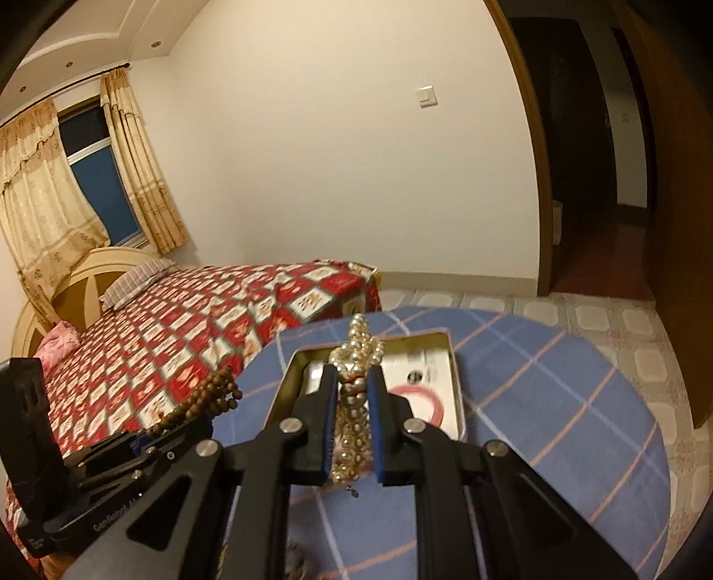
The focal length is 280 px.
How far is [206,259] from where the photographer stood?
224.8 centimetres

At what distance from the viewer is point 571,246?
4.778 feet

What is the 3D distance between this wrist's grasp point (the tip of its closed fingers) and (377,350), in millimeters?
21

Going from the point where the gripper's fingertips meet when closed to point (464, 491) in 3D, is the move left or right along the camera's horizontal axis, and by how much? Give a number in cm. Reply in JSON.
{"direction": "right", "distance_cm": 2.7}

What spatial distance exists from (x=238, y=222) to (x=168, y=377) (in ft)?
6.312

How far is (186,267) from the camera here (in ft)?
6.800

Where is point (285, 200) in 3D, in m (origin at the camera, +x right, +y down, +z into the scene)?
(-0.420, -0.703, 1.713)

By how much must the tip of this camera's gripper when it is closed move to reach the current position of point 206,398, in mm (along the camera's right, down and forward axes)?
(-95, 25, 27)

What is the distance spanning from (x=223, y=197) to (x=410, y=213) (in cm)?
159.4

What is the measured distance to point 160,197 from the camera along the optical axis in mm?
1679

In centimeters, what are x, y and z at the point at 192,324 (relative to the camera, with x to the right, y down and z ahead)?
(-44.4, 5.5, 68.6)

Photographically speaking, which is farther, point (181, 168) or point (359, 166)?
point (181, 168)

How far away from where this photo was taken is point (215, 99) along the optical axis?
56.50 inches

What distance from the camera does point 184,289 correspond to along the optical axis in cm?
104.0

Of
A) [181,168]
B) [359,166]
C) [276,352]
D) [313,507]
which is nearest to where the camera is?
[313,507]

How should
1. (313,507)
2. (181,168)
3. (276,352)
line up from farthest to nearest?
(181,168) > (276,352) > (313,507)

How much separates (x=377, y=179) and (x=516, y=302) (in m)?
0.977

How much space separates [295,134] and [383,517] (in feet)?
5.662

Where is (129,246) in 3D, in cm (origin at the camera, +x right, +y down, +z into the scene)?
(-171.6, -45.7, 160.3)

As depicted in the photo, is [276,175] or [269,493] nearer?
[269,493]

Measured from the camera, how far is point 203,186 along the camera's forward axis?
6.616 feet

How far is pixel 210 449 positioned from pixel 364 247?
162.2cm

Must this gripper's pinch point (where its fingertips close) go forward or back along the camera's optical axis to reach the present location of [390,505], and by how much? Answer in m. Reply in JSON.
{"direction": "forward", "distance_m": 0.064}

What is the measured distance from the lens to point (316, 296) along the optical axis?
0.582m

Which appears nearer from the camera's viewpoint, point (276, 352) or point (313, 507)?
point (313, 507)

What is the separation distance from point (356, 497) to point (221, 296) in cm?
72.5

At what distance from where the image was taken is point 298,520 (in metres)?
0.198
